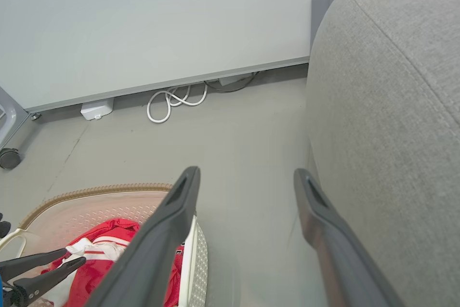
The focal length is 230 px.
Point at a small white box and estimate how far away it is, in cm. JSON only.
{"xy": [97, 108], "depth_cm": 76.0}
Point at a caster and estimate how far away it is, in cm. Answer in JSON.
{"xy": [6, 157], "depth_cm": 67.0}
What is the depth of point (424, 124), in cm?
14.2
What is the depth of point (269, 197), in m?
0.50
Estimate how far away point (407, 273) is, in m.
0.14
